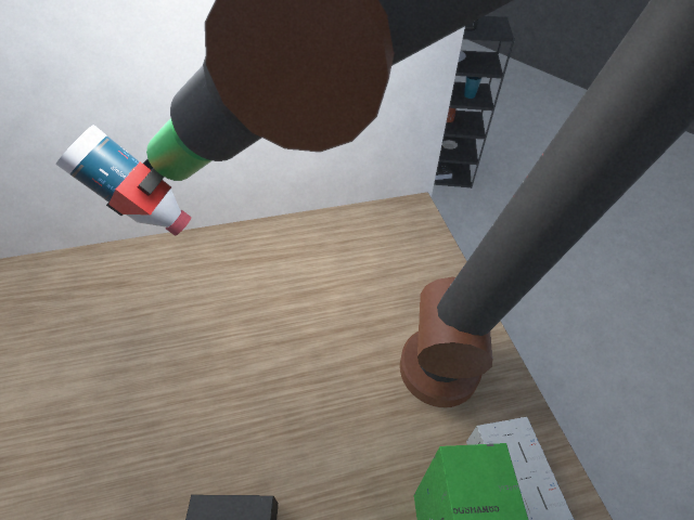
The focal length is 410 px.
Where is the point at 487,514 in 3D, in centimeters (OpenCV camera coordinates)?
(12.2, 22.1, 35.6)

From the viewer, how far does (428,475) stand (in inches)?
17.66

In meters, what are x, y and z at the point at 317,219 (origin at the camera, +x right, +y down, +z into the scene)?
(-0.066, -0.090, 0.908)

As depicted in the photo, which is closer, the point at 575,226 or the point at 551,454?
the point at 575,226

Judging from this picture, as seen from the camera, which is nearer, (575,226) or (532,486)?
(575,226)

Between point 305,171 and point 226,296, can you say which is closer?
point 226,296

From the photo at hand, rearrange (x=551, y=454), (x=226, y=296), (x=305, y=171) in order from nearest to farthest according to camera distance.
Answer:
1. (x=551, y=454)
2. (x=226, y=296)
3. (x=305, y=171)

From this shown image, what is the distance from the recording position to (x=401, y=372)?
0.651 meters

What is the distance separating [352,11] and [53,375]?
2.434 ft

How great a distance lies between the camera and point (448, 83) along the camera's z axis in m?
0.773

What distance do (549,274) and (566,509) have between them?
152.4 centimetres

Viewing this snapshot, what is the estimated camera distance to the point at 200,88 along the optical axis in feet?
0.924

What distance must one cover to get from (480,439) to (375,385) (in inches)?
6.99

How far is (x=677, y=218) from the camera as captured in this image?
2081 mm

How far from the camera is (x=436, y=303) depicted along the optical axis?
0.553 metres

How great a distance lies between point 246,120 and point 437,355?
0.401m

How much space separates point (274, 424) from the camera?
61.4 cm

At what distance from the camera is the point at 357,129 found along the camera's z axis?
0.757ft

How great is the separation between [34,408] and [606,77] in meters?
0.830

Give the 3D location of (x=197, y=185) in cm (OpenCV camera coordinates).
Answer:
(-29.6, -14.7, 81.3)

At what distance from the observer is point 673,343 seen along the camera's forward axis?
1609 mm

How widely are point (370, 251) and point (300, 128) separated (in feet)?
2.017

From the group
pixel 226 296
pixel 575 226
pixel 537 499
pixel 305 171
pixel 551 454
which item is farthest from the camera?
pixel 305 171
